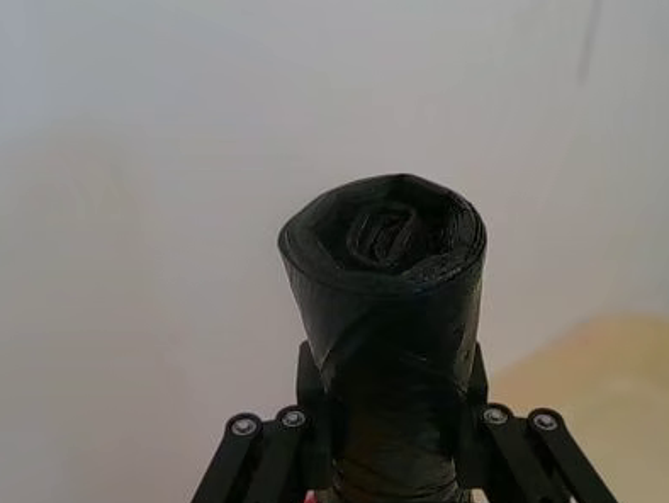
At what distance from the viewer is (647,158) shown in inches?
23.10

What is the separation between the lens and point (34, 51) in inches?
10.83

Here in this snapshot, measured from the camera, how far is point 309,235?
0.470 ft

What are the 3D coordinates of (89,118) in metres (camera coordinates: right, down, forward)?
(-0.103, -0.056, 0.294)

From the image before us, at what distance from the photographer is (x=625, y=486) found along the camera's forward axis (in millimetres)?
507

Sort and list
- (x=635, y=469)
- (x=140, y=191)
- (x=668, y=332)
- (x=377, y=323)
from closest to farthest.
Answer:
(x=377, y=323) → (x=140, y=191) → (x=635, y=469) → (x=668, y=332)

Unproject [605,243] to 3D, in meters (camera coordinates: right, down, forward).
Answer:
(0.240, -0.007, 0.581)

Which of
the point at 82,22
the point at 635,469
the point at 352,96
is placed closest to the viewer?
the point at 82,22

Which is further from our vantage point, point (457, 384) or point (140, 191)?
point (140, 191)

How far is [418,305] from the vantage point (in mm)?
133

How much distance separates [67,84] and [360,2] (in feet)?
0.522

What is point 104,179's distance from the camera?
30.4 cm

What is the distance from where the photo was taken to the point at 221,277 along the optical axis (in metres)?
0.353

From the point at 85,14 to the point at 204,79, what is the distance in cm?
5.7

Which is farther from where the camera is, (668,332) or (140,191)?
(668,332)

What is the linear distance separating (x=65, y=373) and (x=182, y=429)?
75mm

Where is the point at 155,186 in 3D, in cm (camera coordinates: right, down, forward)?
(-8.3, -3.0, 31.9)

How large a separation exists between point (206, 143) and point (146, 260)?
63 millimetres

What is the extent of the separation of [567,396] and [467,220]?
507 millimetres

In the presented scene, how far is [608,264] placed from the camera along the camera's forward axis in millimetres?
596

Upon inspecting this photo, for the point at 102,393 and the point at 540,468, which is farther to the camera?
the point at 102,393

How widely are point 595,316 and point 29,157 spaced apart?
497 mm

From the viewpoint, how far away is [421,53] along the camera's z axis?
0.398m
